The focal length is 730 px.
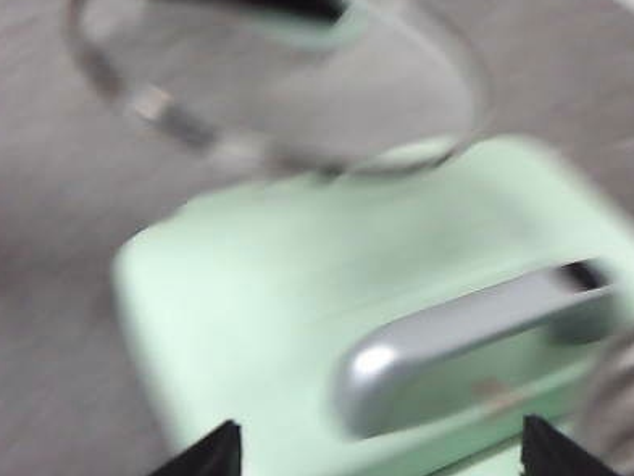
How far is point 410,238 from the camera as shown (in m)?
0.365

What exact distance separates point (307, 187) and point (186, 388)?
13.7cm

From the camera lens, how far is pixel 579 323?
0.998ft

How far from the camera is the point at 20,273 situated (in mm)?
454

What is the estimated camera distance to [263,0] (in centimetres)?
22.6

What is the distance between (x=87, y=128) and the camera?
562 mm

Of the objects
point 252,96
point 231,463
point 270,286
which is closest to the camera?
point 231,463

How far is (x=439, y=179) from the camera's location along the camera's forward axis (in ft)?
1.322

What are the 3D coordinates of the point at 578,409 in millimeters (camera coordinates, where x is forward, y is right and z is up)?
(236, 87, -57)

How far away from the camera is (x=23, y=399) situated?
38.8 centimetres

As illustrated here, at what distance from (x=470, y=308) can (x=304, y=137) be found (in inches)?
3.60

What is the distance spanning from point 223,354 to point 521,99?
1.373ft

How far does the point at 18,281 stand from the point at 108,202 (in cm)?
8.2

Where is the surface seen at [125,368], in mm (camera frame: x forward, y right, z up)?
(401, -103, -71)

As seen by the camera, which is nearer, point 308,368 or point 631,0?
point 308,368

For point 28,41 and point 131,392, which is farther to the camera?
point 28,41

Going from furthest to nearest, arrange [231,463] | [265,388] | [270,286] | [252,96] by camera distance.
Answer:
[270,286] > [265,388] > [252,96] > [231,463]

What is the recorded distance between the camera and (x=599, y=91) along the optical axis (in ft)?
2.103

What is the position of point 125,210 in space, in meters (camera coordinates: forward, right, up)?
(0.496, -0.126, 0.018)

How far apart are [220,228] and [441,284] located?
0.364 feet

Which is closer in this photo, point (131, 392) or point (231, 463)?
point (231, 463)

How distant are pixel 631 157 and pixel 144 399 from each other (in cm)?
41.6

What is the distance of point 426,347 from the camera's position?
267mm
